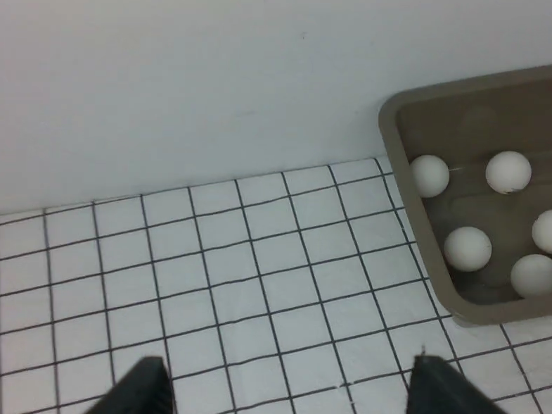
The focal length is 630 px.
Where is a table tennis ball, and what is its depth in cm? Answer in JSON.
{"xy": [467, 245], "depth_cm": 57.2}
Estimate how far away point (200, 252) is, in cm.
63.5
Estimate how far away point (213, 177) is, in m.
0.644
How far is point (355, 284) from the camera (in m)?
0.599
